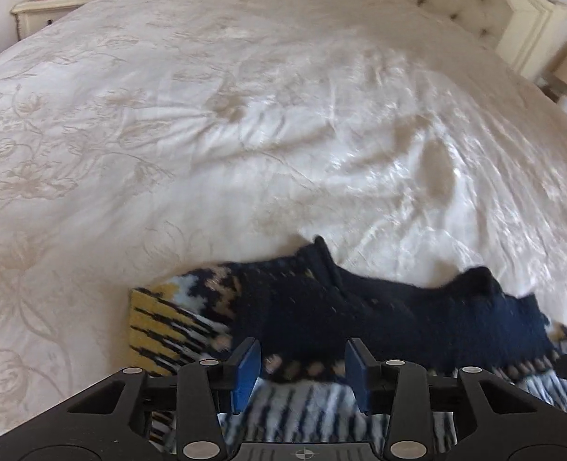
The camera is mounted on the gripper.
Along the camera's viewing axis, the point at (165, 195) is 297 mm out.
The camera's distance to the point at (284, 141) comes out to 394 mm.
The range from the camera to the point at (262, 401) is 195 mm.
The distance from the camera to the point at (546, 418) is 54 mm.
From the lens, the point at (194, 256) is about 263 mm away.
